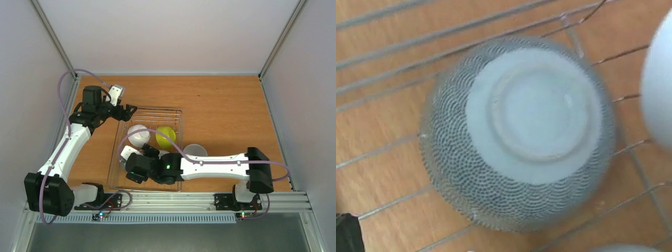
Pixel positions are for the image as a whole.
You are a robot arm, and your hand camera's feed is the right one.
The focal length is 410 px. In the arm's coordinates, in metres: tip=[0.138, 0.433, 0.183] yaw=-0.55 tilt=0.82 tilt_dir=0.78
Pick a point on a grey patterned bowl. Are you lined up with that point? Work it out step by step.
Grey patterned bowl: pixel (520, 131)
Where the gripper would land, going straight down: (480, 235)
Offset right in the picture ≈ 0.009 m
Offset up in the picture ≈ 0.047 m
Picture right, in the arm's axes = (cos(yaw), sin(yaw)) = (cos(-0.55), sin(-0.55)) = (0.853, -0.523)
Picture up, in the arm's axes = (-sin(yaw), cos(yaw)) = (0.523, 0.853)
Move = offset right × picture right + offset up × picture up = 0.009 × (0.853, -0.523) + 0.047 × (0.523, 0.853) = (0.032, 0.035) m
Goal = tip + move = (0.138, 0.433) + (0.032, 0.035) = (0.170, 0.468) m
Distance to move = √(0.032² + 0.035²) = 0.047 m
Lined up (within 0.02 m)? 0.047 ≥ 0.02, so no
